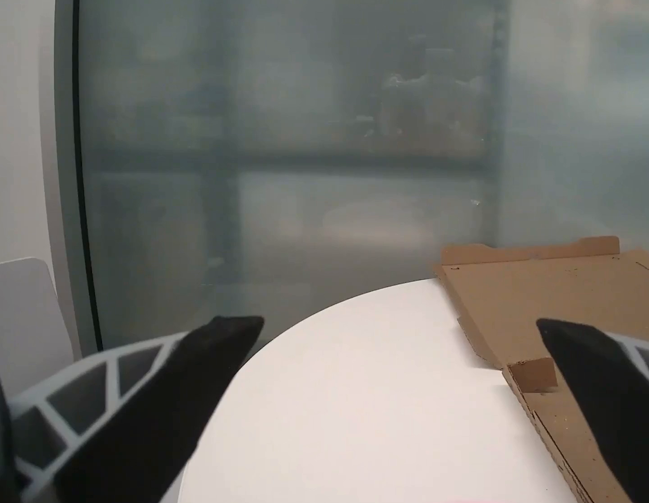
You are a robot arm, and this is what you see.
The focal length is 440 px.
What's the depth to the spot at (458, 349) (centimeters)?
55.7cm.
What's the distance from my viewpoint to the spot at (410, 487) (centimeters)?
34.9cm.
The spot at (299, 327) and the spot at (74, 205): which of them is farther from the lens?
The spot at (74, 205).
